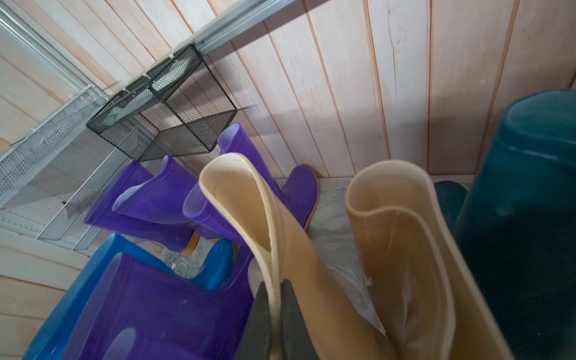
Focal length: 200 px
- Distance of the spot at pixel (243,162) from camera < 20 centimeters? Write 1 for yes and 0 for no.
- 1
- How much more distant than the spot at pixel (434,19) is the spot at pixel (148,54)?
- Around 20.3 centimeters deeper.
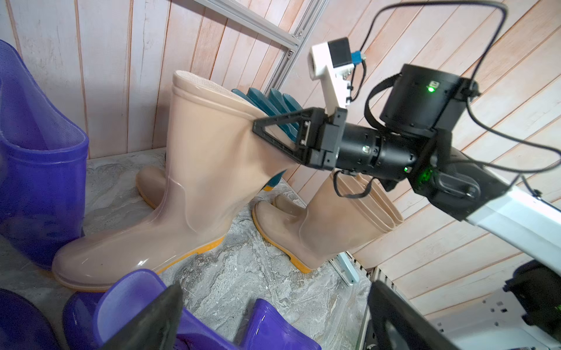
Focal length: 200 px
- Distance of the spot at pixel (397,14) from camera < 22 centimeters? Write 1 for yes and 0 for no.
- 0
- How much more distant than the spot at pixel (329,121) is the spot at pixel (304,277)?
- Around 31.9 centimeters deeper.
